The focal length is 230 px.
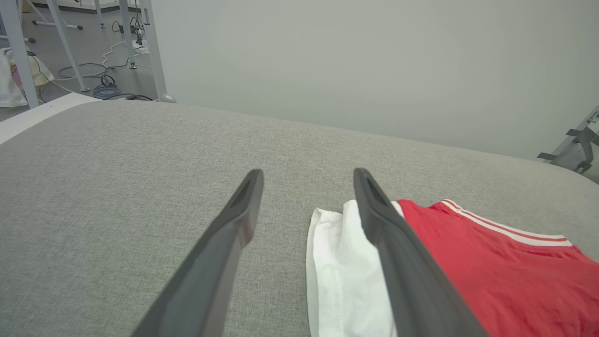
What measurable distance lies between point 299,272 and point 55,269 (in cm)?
18.9

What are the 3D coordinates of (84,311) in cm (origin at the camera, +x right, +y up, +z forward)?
(-14.8, -10.4, 14.8)

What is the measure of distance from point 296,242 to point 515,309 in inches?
6.89

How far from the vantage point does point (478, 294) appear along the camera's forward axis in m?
0.171

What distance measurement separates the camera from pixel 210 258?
6.5 centimetres

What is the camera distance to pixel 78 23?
1816mm

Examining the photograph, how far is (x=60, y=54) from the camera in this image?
1303 millimetres

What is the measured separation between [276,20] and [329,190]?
1.408 ft

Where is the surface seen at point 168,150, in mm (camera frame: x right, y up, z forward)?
(-163, 13, 283)

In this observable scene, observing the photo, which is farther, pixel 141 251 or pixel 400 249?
pixel 141 251

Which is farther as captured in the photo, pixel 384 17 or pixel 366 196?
pixel 384 17

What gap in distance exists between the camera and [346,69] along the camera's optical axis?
22.10 inches

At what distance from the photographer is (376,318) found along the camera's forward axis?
0.161 metres

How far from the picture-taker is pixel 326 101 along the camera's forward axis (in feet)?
2.030

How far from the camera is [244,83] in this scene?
23.66 inches

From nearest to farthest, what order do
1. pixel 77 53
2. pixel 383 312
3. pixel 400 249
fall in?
pixel 400 249
pixel 383 312
pixel 77 53

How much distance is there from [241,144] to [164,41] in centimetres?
44.0
